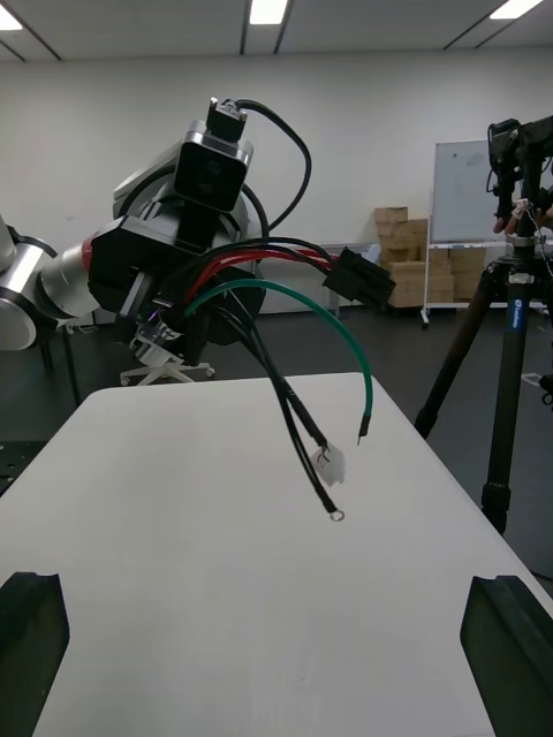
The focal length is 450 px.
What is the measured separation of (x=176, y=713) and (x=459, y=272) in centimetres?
506.3

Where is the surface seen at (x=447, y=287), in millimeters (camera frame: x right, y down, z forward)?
(1886, -878, 4801)

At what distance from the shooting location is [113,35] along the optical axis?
13.762ft

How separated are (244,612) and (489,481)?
2.172 ft

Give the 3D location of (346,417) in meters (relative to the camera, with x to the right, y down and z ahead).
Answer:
(0.160, 0.100, 0.954)

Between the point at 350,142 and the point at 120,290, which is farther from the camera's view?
the point at 350,142

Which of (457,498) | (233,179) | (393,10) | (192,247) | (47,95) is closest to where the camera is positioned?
(233,179)

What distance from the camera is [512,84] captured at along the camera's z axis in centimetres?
477.0

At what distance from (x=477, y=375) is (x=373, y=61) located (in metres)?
3.545

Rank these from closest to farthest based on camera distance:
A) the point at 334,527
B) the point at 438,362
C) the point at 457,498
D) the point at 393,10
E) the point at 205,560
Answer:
the point at 205,560, the point at 334,527, the point at 457,498, the point at 438,362, the point at 393,10

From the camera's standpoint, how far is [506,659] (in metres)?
0.081

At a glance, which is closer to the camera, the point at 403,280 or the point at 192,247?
the point at 192,247

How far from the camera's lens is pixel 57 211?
16.025 ft

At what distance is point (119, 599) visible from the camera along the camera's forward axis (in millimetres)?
505

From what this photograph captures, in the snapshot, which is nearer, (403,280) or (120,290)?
(120,290)

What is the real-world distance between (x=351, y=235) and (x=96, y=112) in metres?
3.004

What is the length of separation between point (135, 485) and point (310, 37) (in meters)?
5.073

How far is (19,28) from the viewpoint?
4043mm

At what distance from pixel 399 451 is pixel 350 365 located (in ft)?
9.652

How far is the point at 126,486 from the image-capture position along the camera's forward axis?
73.7cm

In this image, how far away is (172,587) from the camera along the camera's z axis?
519mm

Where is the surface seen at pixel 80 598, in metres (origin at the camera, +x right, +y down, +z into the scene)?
(-0.216, 0.260, 0.510)

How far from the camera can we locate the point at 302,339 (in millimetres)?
4515
